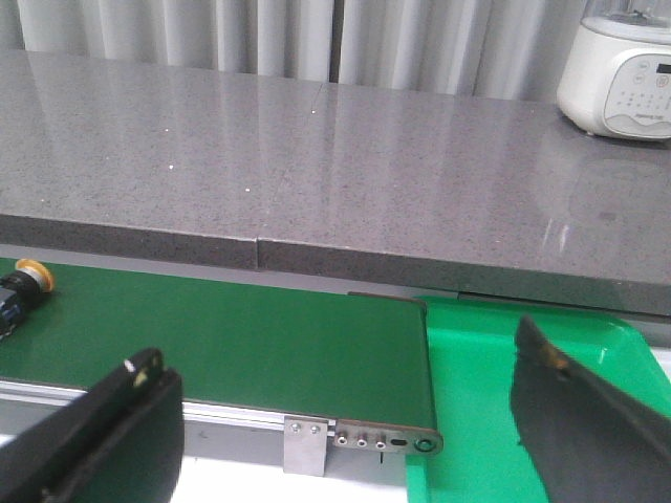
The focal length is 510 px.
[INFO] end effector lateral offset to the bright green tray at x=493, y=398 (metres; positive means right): 0.153
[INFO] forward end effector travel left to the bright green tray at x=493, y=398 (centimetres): 32.5
